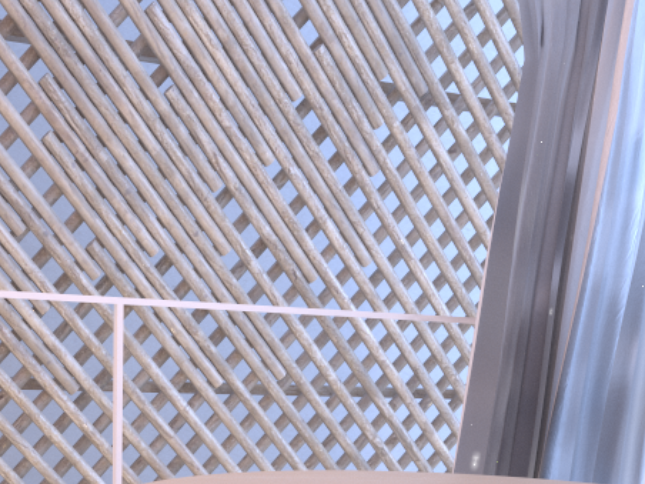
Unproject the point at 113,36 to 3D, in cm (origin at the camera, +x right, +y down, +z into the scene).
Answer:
(-50, -45, 331)

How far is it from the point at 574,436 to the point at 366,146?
207 centimetres

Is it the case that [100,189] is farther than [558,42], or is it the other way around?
[100,189]

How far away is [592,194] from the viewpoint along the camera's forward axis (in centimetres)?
173

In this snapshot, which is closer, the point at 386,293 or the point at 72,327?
the point at 72,327

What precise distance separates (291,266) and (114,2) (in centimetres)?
143

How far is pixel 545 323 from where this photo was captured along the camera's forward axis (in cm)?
168

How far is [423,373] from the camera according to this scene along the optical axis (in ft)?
12.4

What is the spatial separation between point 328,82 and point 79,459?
46.0 inches

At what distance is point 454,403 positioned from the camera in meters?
3.91

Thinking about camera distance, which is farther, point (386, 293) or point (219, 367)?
point (386, 293)

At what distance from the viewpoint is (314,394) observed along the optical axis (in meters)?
3.58

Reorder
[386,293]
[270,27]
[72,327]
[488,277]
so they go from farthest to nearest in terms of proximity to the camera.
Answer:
[386,293]
[270,27]
[72,327]
[488,277]

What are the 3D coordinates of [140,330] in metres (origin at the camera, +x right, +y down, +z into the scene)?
(-0.48, 0.20, 3.38)

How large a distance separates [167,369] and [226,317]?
4.00 ft

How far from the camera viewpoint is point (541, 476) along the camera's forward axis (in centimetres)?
170

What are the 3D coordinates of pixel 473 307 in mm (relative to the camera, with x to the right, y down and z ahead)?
(451, 182, 3861)

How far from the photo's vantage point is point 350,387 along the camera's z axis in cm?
371

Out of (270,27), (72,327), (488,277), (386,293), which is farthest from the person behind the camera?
(386,293)

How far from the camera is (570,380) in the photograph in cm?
167

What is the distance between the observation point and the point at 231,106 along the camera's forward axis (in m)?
3.47

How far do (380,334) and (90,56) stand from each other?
201 cm

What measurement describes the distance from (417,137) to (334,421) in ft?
5.48
